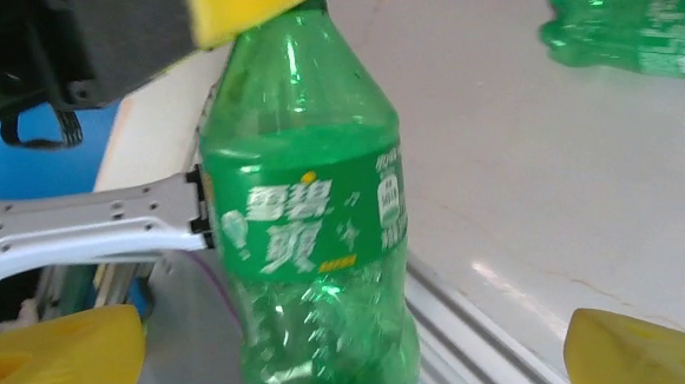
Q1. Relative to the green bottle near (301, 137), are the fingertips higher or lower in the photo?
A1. Lower

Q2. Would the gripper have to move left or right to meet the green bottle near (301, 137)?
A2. Left

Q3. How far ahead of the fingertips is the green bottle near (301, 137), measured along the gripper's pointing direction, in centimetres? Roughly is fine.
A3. Roughly 3 cm

